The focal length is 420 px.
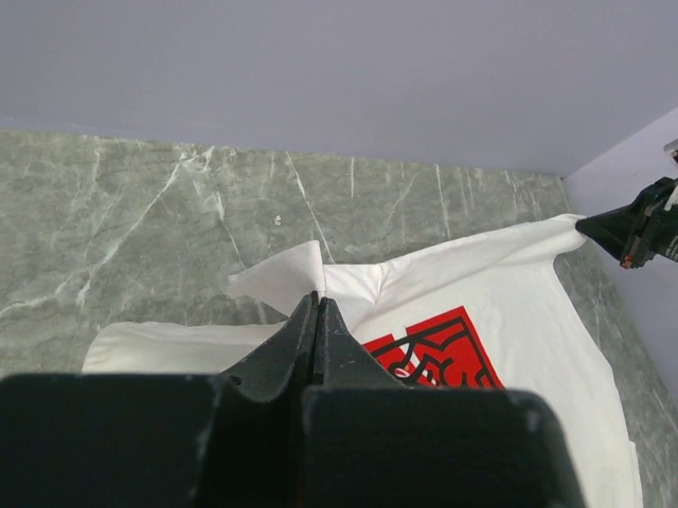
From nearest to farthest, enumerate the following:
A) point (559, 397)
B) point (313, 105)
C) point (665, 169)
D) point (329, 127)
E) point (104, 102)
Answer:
1. point (104, 102)
2. point (313, 105)
3. point (329, 127)
4. point (559, 397)
5. point (665, 169)

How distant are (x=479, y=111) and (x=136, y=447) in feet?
1.86

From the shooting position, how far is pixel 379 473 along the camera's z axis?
3.0cm

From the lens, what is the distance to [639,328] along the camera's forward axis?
2.276ft

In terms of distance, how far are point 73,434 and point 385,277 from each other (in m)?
0.43

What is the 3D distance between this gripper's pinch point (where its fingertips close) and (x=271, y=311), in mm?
247

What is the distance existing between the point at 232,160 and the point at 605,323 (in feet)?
2.01

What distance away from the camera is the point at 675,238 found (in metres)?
0.45

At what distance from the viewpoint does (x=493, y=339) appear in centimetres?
51.1

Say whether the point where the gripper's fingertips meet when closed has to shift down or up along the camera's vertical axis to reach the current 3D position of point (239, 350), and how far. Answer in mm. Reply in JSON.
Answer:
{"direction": "down", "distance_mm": 60}

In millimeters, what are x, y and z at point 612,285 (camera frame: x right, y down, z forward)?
(476, 49, 710)

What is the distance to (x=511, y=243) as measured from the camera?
581mm

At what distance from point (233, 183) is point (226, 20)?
0.509ft

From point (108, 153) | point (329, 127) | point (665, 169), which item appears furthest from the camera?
point (665, 169)

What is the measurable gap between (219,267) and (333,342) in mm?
303

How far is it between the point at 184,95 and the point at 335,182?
0.19 m

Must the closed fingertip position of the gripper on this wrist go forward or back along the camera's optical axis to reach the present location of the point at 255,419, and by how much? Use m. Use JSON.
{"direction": "back", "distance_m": 0.104}

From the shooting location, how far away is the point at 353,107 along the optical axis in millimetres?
452

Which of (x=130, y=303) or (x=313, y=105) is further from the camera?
(x=313, y=105)

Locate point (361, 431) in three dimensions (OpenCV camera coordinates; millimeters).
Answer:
(2, 13, 31)

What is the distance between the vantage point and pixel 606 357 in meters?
0.61

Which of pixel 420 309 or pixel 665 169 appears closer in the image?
pixel 420 309

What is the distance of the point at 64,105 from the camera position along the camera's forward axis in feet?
1.12

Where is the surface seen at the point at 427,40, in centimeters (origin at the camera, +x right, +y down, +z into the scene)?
(8.5, -20.5, 39.1)

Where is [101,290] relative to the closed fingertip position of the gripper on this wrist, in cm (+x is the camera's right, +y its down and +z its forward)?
(-18.2, 0.9, 17.7)

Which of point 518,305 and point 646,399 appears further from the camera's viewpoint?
point 646,399

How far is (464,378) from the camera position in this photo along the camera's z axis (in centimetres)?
46.3
